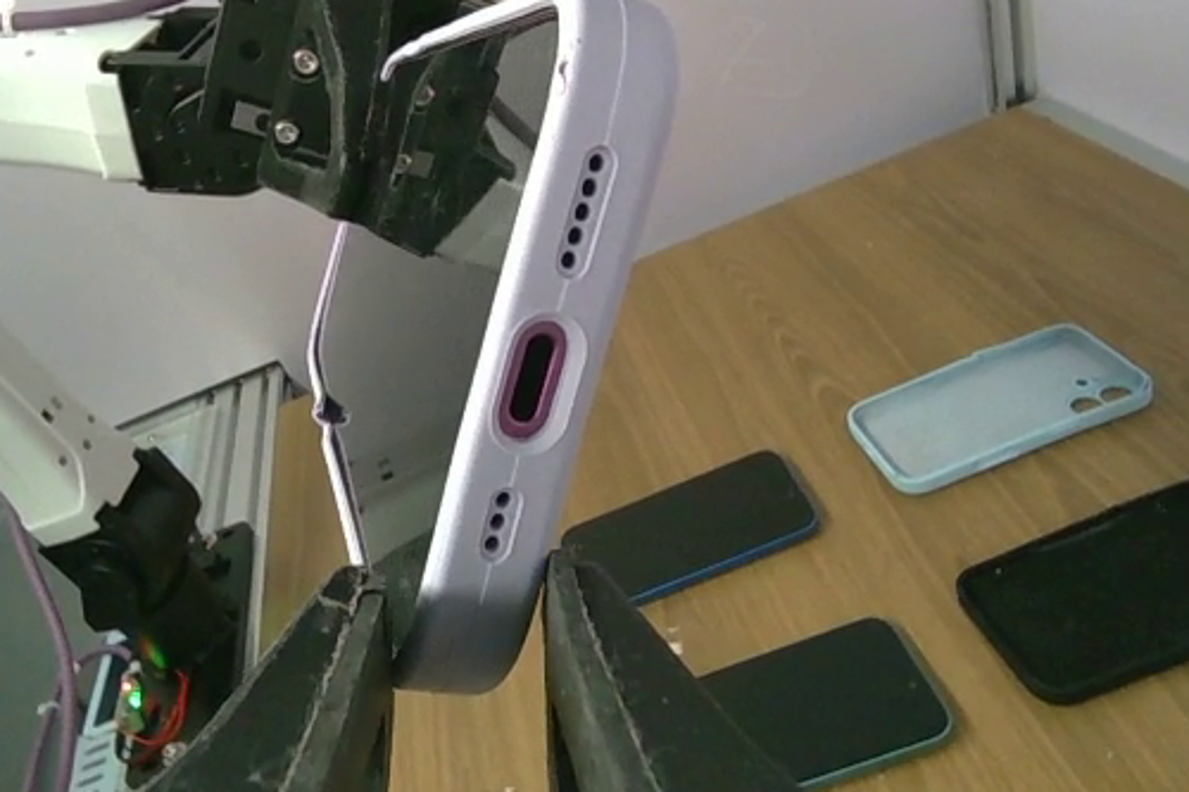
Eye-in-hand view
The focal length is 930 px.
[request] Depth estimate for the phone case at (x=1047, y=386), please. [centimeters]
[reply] Its depth is about 53.9 cm.
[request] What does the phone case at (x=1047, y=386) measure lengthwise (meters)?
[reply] I'd put the phone case at (x=1047, y=386) at 0.155 m.
